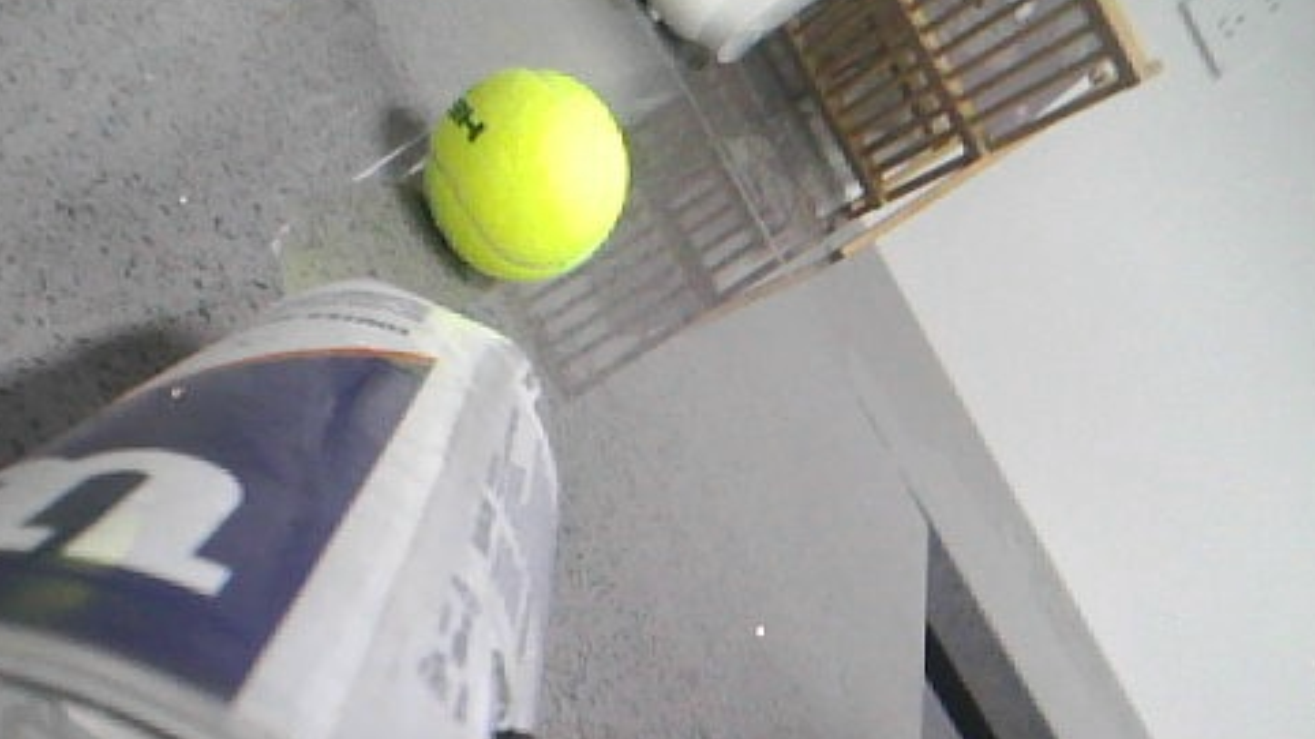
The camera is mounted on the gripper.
* **the tennis ball depth value (centimetres):** 40.7
* **the tennis ball width (centimetres):** 6.3
